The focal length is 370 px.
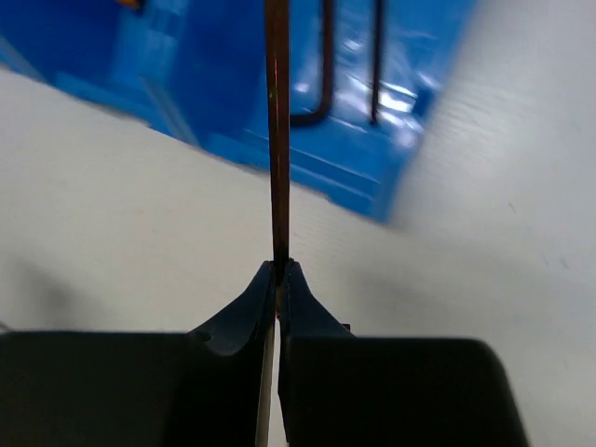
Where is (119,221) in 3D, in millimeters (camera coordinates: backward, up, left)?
(-365, 8, 180)

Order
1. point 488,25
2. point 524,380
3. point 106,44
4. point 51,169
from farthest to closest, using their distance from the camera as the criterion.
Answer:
point 51,169, point 106,44, point 524,380, point 488,25

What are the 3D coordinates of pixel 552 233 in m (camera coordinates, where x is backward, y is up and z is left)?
(-0.249, -0.003, -0.175)

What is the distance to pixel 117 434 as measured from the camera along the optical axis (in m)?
0.029

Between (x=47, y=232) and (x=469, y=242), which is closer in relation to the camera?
(x=469, y=242)

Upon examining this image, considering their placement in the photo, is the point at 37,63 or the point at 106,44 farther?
the point at 106,44

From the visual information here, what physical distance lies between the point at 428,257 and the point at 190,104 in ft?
0.659

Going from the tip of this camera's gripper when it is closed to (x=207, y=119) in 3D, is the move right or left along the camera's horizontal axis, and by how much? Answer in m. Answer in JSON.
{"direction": "left", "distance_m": 0.057}

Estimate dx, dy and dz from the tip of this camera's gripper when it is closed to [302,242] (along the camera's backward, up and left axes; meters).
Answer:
(-0.158, 0.005, -0.010)

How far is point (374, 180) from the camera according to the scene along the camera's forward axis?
276mm

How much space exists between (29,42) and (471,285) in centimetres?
38.0

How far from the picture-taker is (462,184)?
26.2 centimetres

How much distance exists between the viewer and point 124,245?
14.49 inches

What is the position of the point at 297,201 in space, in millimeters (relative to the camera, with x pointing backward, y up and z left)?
(-303, 23, 1)

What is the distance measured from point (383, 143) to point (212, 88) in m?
0.128

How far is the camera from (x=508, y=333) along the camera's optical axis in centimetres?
26.7

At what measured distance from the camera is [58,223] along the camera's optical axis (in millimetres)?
393

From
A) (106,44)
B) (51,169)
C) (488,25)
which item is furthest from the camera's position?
(51,169)

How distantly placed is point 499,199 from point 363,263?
10.9 centimetres

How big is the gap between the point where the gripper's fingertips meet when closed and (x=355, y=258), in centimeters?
15.5

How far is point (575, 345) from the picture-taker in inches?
10.01

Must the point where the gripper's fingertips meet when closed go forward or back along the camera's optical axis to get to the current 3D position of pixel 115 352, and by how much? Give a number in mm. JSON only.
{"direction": "back", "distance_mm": 116}

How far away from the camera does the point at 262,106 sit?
0.296 meters

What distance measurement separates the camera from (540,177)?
0.246m

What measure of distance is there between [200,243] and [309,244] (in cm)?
10.6

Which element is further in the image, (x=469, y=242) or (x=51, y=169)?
(x=51, y=169)
